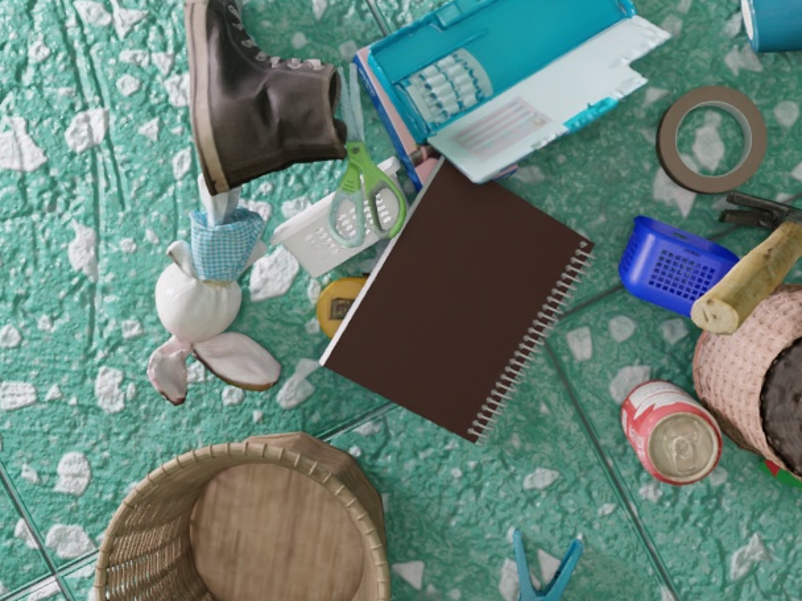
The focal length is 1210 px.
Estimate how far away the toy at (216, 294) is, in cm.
104.8
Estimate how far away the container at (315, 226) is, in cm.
106.0
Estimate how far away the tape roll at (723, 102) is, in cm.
106.9
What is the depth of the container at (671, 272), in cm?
103.5
